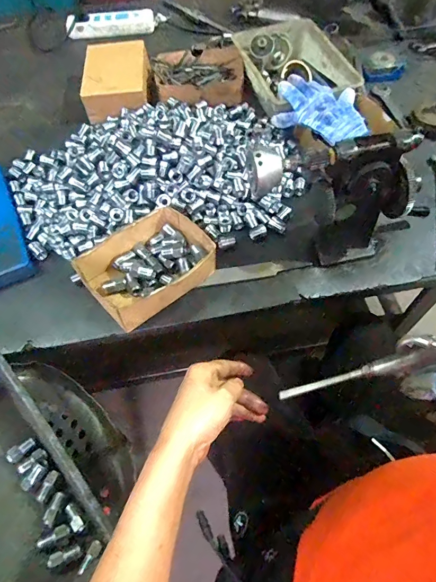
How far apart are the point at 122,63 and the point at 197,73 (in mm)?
151

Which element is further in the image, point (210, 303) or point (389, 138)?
point (210, 303)

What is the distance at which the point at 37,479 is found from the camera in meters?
0.41

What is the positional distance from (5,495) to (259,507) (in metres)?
0.32

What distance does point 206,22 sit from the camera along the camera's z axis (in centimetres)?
92.5

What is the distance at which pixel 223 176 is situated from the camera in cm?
56.5

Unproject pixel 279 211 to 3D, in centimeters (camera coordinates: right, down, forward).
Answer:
(9.6, -12.5, 57.7)

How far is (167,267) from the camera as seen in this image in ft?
1.69

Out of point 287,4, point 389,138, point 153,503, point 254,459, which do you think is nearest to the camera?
point 153,503

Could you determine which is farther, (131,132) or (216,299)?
(131,132)

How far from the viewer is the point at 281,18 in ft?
2.97

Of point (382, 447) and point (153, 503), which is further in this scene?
point (382, 447)

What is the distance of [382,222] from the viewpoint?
56.8cm

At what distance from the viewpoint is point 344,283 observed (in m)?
0.53

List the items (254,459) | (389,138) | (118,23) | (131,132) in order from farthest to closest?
(118,23)
(131,132)
(254,459)
(389,138)

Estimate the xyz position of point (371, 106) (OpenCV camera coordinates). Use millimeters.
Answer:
(276, -332, 666)

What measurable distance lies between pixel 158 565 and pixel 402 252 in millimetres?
498

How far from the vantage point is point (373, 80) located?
785 millimetres

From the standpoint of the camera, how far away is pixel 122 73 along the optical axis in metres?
0.71

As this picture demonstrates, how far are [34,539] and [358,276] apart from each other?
0.52 meters

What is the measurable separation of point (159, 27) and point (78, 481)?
1011mm

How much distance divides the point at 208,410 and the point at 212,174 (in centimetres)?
38.6

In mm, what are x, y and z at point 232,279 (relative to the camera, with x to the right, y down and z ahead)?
(20, -16, 519)
